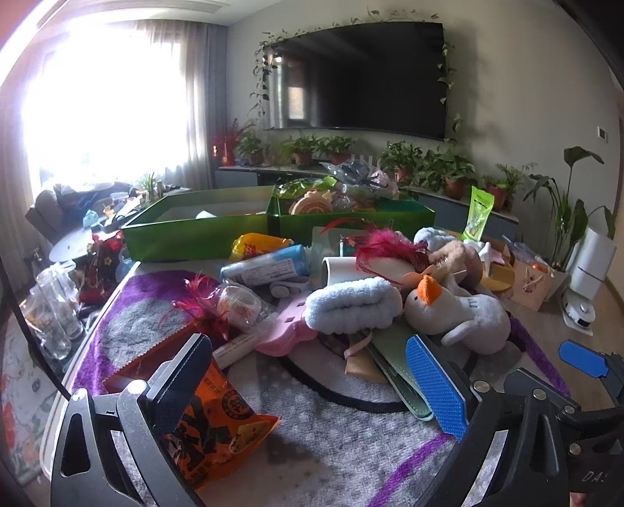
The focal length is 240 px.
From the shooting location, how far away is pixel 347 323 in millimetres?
195

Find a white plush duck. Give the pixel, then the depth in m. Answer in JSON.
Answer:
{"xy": [456, 312], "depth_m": 0.188}

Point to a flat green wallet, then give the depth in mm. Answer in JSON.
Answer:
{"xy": [394, 370], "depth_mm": 176}

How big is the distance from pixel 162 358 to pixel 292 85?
2.217 metres

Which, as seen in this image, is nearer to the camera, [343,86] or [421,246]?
[421,246]

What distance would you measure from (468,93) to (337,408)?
1.810 meters

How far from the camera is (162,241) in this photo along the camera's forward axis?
1.133ft

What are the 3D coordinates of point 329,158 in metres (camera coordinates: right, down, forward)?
(0.150, -0.822, 1.690)

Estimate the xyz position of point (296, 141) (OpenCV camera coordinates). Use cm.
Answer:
(-9.9, -97.6, 169.4)

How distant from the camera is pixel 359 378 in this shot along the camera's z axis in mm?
194

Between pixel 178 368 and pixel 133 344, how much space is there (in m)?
0.208

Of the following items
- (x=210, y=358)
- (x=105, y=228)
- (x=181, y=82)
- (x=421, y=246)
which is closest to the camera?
(x=210, y=358)

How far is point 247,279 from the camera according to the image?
0.944 feet

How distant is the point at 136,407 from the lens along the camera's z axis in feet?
0.163

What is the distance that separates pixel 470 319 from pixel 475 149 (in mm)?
1585

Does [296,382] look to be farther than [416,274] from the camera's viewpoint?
No

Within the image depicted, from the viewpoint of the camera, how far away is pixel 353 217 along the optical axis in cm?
36.5

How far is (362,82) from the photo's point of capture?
1.327 m

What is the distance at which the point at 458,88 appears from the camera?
1015 millimetres

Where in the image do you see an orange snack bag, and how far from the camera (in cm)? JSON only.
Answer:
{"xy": [218, 425], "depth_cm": 12.8}

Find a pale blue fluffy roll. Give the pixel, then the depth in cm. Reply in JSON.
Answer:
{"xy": [351, 307], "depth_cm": 19.7}
